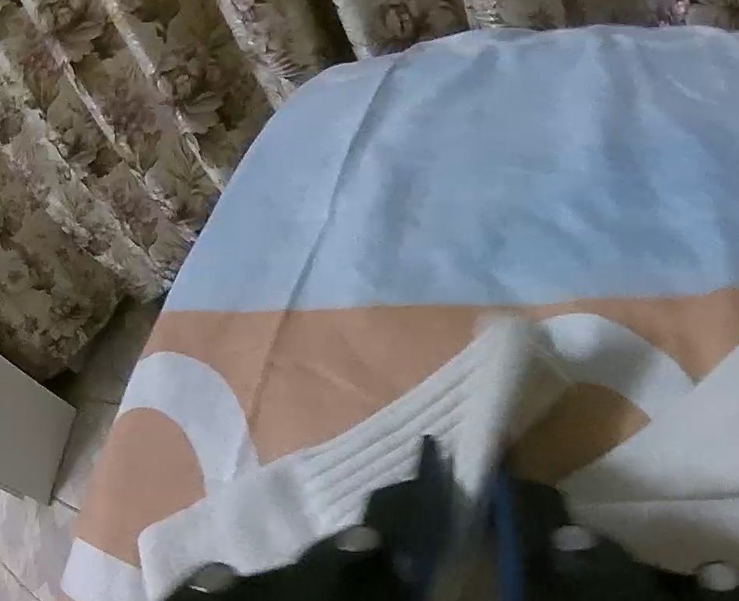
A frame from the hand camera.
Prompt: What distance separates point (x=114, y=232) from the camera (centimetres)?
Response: 104.0 cm.

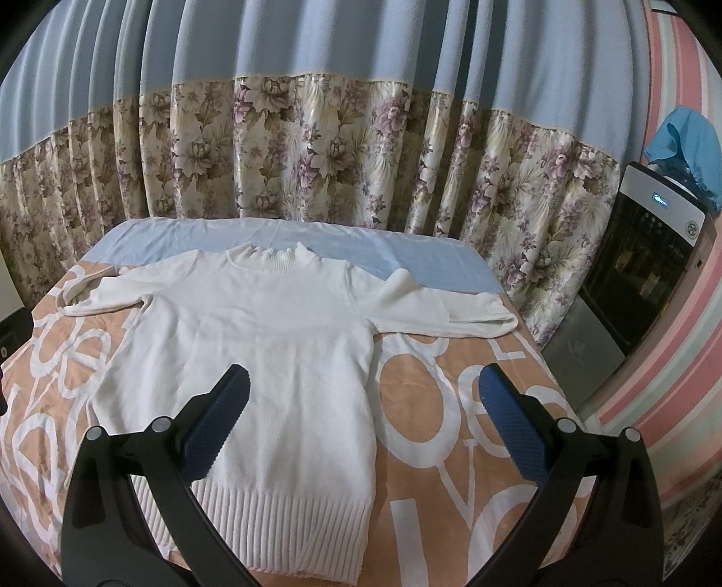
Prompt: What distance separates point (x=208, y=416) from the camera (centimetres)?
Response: 7.2 cm.

